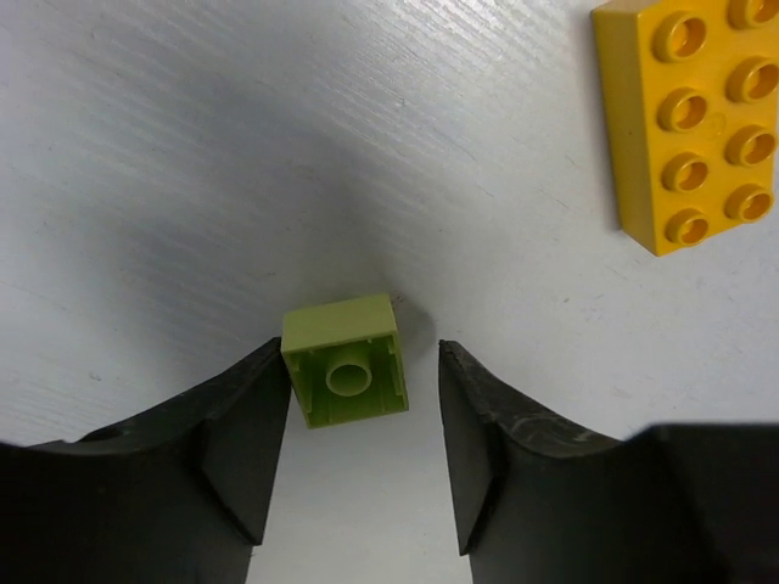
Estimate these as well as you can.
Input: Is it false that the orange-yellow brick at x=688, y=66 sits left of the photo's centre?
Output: yes
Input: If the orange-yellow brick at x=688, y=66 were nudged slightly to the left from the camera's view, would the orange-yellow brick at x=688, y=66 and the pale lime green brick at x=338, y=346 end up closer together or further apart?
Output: closer together
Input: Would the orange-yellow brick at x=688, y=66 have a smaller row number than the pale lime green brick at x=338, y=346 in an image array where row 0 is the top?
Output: yes
